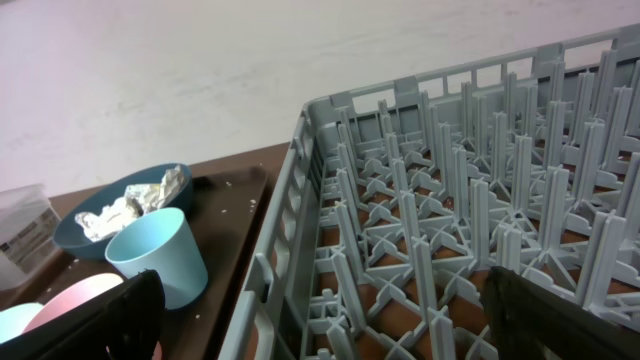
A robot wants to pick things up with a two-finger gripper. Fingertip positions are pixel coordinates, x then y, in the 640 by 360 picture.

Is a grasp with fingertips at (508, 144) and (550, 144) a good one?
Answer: No

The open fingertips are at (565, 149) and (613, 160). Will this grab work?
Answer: Yes

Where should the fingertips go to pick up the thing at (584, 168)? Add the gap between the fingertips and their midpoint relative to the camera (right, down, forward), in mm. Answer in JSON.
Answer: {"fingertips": [[562, 154], [616, 157]], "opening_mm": 36, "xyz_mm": [236, -19, 279]}

